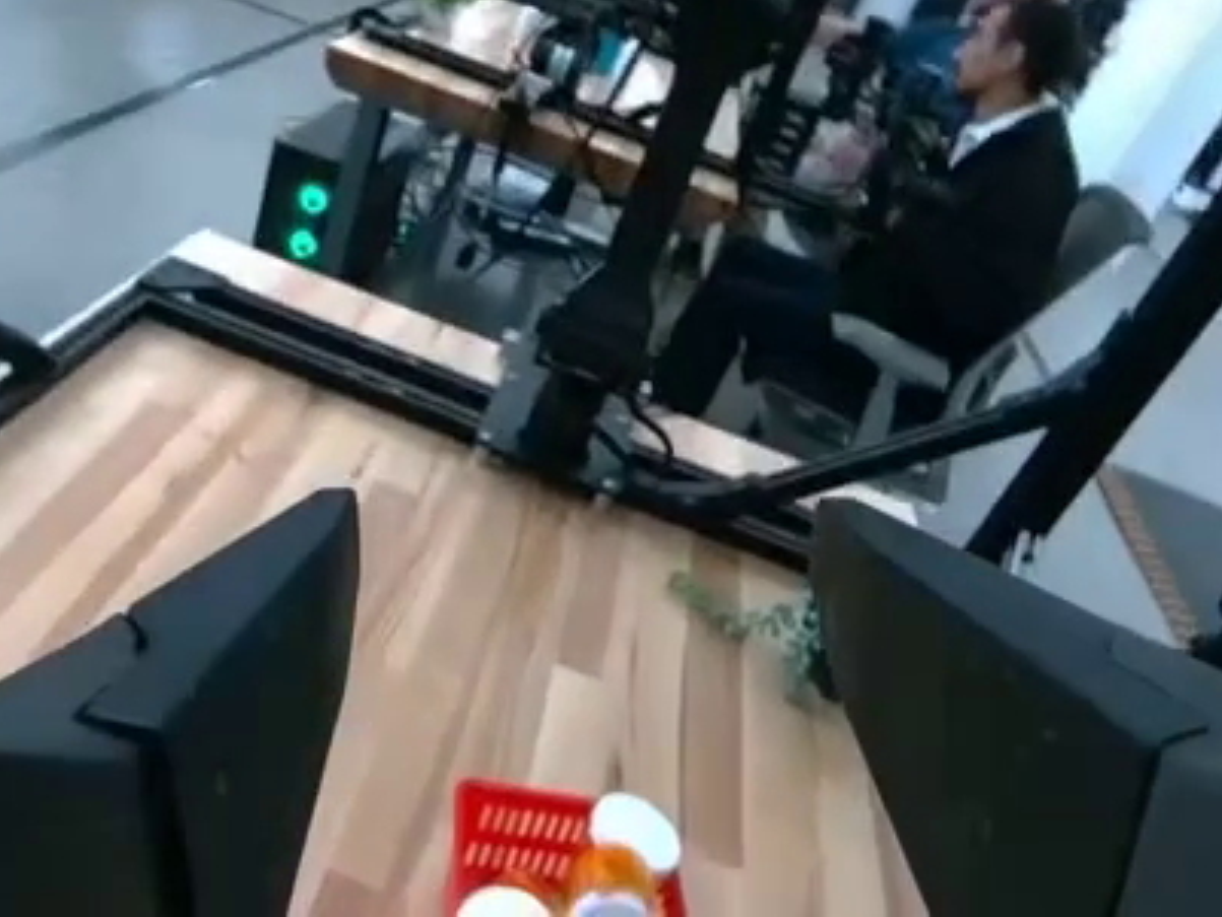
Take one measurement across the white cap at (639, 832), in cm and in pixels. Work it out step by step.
Physical size: about 4.5 cm
Edge pixels: (594, 807), (680, 854)
Size in pixels = sqrt((680 - 594)^2 + (854 - 807)^2) = 98 px
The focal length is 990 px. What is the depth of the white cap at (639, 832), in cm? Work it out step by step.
Distance from the camera = focal length * physical size / size in pixels = 990 * 4.5 / 98 = 45.5 cm
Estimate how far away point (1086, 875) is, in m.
0.066
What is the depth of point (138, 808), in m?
0.055
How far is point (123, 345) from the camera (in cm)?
79.1
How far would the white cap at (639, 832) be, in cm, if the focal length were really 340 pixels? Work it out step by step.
Distance from the camera = focal length * physical size / size in pixels = 340 * 4.5 / 98 = 15.6 cm
